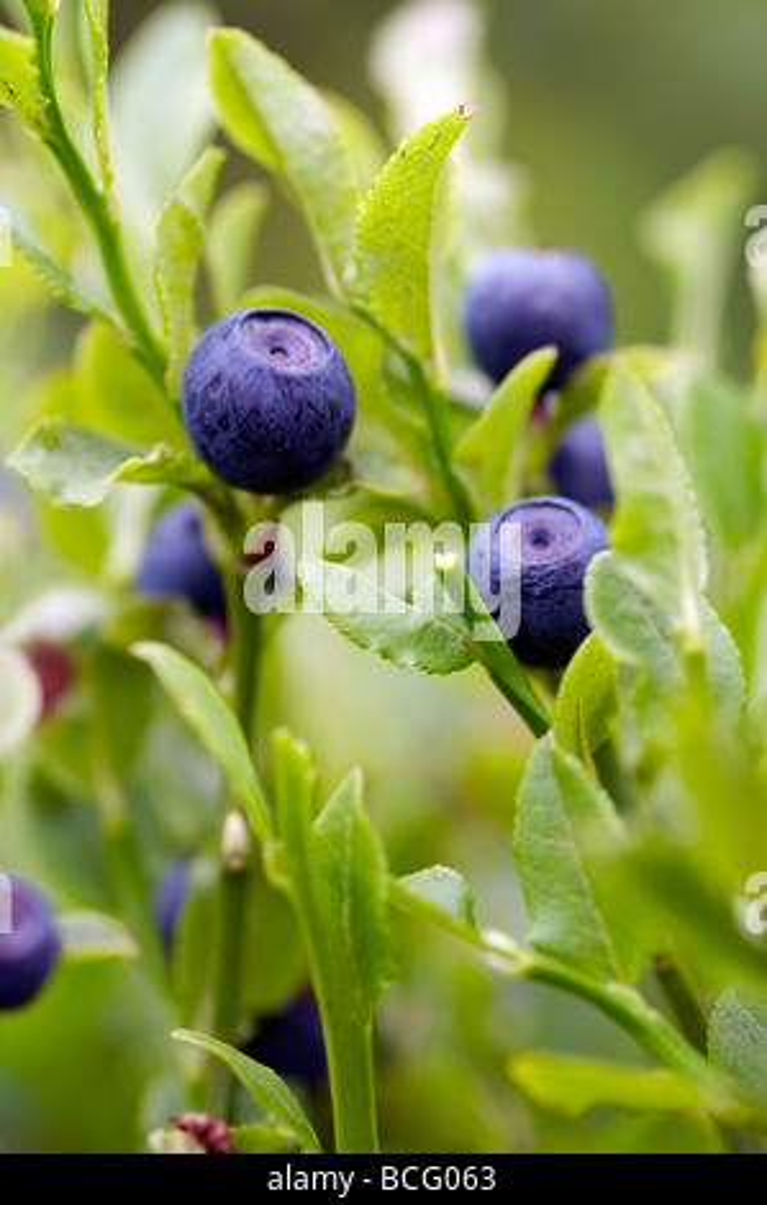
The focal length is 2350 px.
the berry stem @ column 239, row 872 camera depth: 10.9 centimetres
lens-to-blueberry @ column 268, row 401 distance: 9.9 centimetres
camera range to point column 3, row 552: 14.6 centimetres
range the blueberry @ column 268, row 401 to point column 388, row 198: 1.0 centimetres
